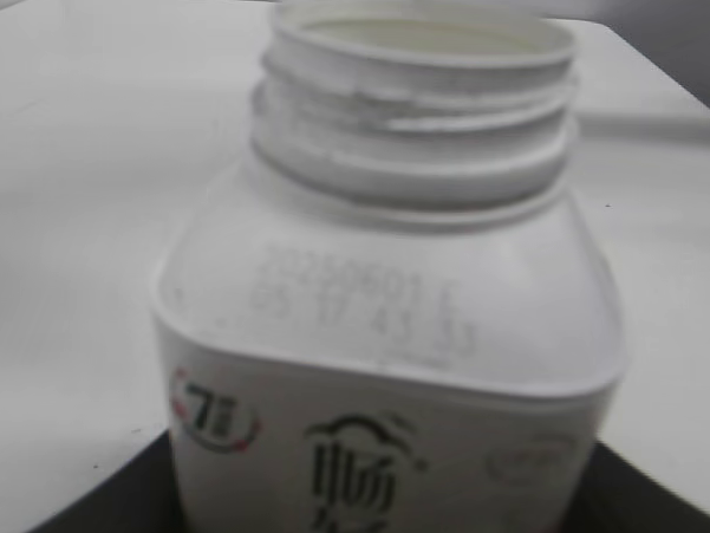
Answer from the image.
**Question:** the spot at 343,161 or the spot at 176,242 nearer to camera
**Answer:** the spot at 176,242

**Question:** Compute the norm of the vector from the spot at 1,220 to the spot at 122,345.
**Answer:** 0.11 meters

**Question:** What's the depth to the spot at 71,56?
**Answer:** 0.44 meters

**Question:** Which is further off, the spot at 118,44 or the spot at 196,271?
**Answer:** the spot at 118,44

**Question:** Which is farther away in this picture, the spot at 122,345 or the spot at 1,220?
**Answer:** the spot at 1,220

